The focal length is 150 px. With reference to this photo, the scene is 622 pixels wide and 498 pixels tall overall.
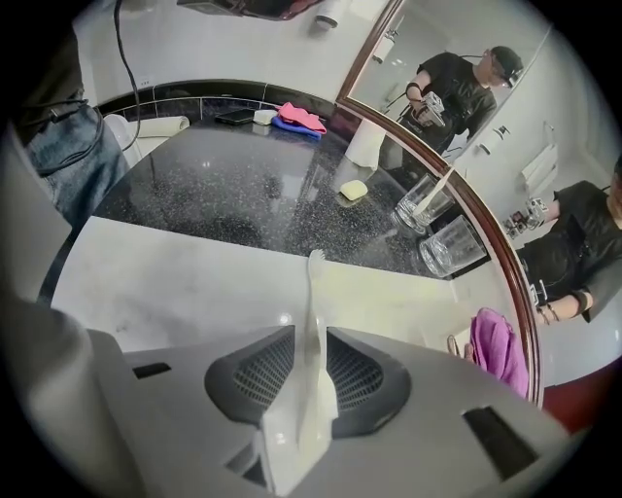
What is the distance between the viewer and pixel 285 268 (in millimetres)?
135

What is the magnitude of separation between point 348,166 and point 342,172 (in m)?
0.047

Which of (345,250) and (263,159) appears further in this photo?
(263,159)

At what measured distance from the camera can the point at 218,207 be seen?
14.3cm

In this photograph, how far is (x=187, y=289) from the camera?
96 millimetres

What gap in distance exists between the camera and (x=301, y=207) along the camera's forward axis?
0.183 metres

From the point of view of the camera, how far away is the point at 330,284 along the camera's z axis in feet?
0.469

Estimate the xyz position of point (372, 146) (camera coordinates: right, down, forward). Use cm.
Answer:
(14.0, -24.7, 28.5)

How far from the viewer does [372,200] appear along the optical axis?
258mm

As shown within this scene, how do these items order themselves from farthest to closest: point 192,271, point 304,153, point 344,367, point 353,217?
point 304,153
point 353,217
point 192,271
point 344,367

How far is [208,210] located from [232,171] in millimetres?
80

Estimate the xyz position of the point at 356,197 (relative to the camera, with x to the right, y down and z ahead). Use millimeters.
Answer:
(72, -90, 230)

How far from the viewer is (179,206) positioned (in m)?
0.126

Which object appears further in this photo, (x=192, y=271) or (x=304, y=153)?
(x=304, y=153)

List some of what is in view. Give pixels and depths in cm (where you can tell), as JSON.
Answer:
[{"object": "toothbrush", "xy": [313, 285], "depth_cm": 13.6}, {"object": "tabletop", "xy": [166, 283]}]

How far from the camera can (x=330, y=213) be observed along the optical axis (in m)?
0.197

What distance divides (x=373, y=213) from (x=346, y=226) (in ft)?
0.254
